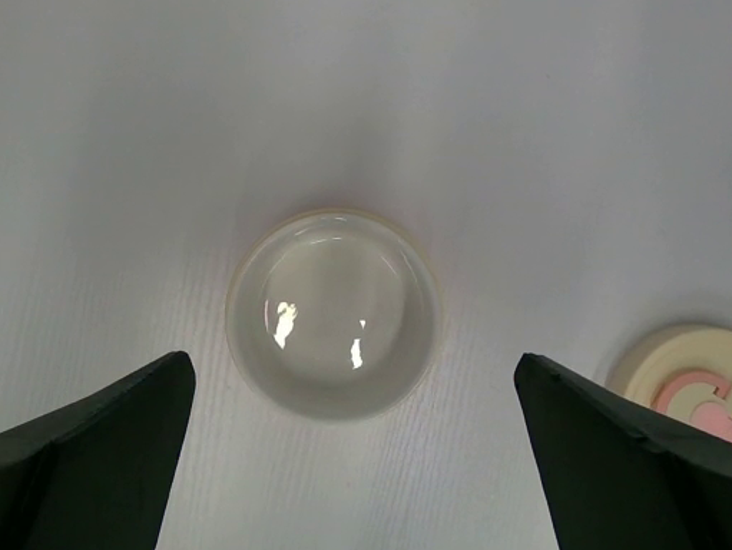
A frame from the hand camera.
How far off is the lunch box @ (679, 370) from whoever took this picture?
Answer: 34.0 cm
How far does the camera sit from the spot at (663, 252)?
Answer: 35.2 cm
Can you tell if the lid @ (708, 387) is more than 18 cm away from the camera? Answer yes or no.
Answer: yes
Find the distance between the spot at (323, 523) and the camera.
Answer: 33.7 cm
Is the camera more than 20 cm away from the spot at (552, 185)? Answer yes or no.
Answer: yes
Tell me the distance from the viewpoint to the spot at (212, 509).
Answer: 33.2 cm
Let me know the depth of the spot at (492, 420).
Answer: 34.4 cm
I want to know how far the lunch box @ (679, 370) is from the lid @ (708, 387).
Answer: 2.1 cm
